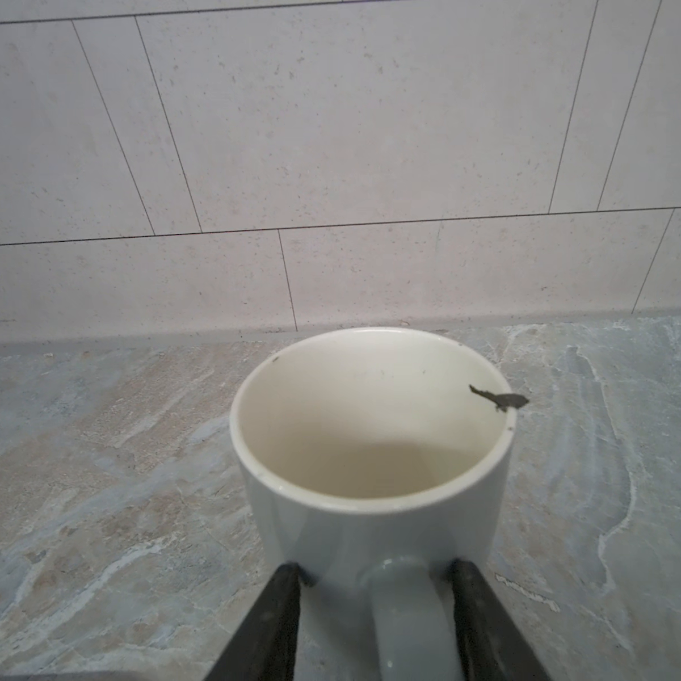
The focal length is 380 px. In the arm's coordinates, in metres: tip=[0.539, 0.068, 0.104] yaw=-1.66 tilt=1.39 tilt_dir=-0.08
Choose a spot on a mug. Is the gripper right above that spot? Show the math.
Mug: pixel (367, 507)
Where the gripper would land: (369, 587)
Offset right in the image ≈ 0.002 m
Offset up in the image ≈ 0.002 m
Image right, in the arm's axes = (cos(yaw), sin(yaw)) = (cos(-1.66), sin(-1.66)) = (-0.089, -0.996)
Image up, in the arm's axes = (-sin(yaw), cos(yaw)) = (0.996, -0.089)
Move = offset right × image right + offset up × image up = 0.002 × (-0.089, -0.996) + 0.002 × (0.996, -0.089) = (0.002, -0.002) m
New position = tip + move = (0.539, 0.068) + (0.002, -0.002) = (0.541, 0.066) m
Distance to move = √(0.002² + (-0.002)²) = 0.003 m
Lined up (within 0.02 m)? 0.003 < 0.02, so yes
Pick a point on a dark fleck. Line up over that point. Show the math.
Dark fleck: pixel (497, 400)
Where the gripper would land: (369, 587)
Offset right in the image ≈ 0.039 m
Offset up in the image ≈ 0.038 m
Image right, in the arm's axes = (cos(yaw), sin(yaw)) = (cos(-1.66), sin(-1.66)) = (-0.089, -0.996)
Image up, in the arm's axes = (-sin(yaw), cos(yaw)) = (0.996, -0.089)
Move = offset right × image right + offset up × image up = 0.039 × (-0.089, -0.996) + 0.038 × (0.996, -0.089) = (0.034, -0.042) m
New position = tip + move = (0.539, 0.068) + (0.034, -0.042) = (0.573, 0.026) m
Distance to move = √(0.034² + (-0.042)²) = 0.054 m
Lined up before the move (within 0.02 m)? 0.054 ≥ 0.02, so no
